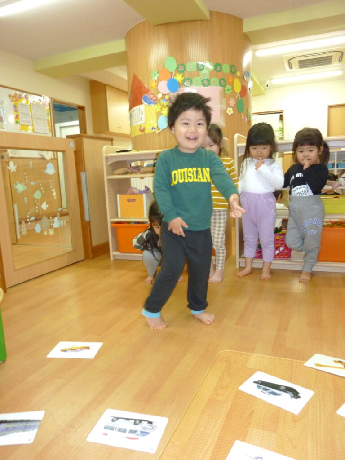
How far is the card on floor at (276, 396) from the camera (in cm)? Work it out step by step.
Endpoints: (248, 378), (306, 404)
Real size ≈ 22.7 cm
Apparent size = sqrt((306 - 248)^2 + (404 - 378)^2) = 64 px
Focal length ≈ 340 px
Depth = focal length * real size / apparent size = 340 * 22.7 / 64 = 120.6 cm
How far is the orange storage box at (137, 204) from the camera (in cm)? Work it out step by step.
Endpoints: (116, 199), (153, 199)
Real size ≈ 34.7 cm
Apparent size = 153 - 116 = 37 px
Depth = focal length * real size / apparent size = 340 * 34.7 / 37 = 318.9 cm
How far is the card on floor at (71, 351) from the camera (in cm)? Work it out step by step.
Endpoints: (46, 356), (102, 344)
Real size ≈ 26.9 cm
Apparent size = sqrt((102 - 46)^2 + (356 - 344)^2) = 57 px
Depth = focal length * real size / apparent size = 340 * 26.9 / 57 = 160.5 cm
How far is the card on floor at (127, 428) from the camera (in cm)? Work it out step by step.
Endpoints: (95, 424), (162, 436)
Real size ≈ 21.2 cm
Apparent size = sqrt((162 - 95)^2 + (436 - 424)^2) = 68 px
Depth = focal length * real size / apparent size = 340 * 21.2 / 68 = 106.0 cm
